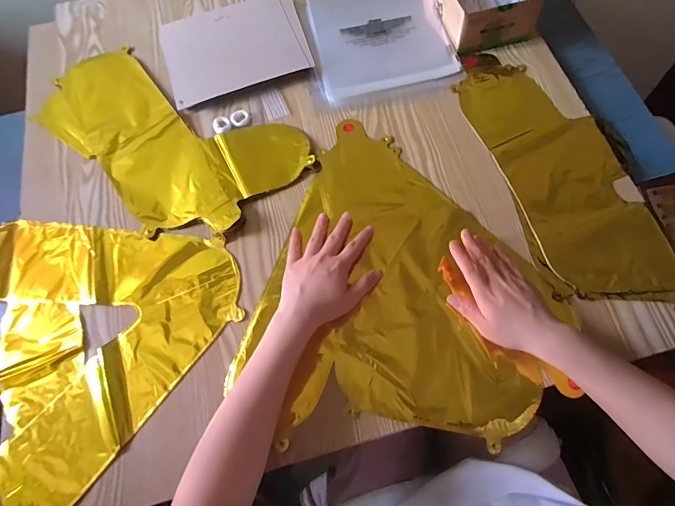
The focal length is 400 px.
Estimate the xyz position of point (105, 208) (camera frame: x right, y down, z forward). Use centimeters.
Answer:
(-30.9, -5.9, 57.3)

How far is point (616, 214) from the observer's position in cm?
48.3

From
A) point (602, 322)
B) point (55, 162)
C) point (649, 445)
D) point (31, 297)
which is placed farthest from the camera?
point (55, 162)

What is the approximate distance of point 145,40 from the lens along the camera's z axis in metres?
0.701

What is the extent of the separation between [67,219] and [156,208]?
4.71 inches

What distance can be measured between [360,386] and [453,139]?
35.7 centimetres

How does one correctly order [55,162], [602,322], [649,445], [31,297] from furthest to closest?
1. [55,162]
2. [31,297]
3. [602,322]
4. [649,445]

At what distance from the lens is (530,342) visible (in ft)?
1.315

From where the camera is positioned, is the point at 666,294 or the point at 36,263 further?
the point at 36,263

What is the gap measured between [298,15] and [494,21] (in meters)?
0.310

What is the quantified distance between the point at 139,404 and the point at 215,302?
0.134 metres

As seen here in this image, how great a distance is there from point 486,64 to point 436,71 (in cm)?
8.0

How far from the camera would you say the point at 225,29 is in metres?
0.670

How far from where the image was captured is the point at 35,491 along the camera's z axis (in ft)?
1.496

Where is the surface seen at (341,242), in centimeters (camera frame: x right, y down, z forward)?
(0.6, -1.3, 49.9)

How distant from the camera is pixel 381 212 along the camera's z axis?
0.530 meters

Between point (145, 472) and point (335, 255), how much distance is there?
1.002 ft

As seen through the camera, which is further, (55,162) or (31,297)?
(55,162)

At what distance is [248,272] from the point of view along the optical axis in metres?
0.518

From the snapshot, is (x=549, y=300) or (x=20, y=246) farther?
(x=20, y=246)

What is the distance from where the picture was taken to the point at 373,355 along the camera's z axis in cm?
45.0

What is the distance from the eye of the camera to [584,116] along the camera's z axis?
0.535 metres

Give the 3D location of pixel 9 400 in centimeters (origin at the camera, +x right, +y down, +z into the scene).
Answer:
(-36.8, 16.7, 49.2)
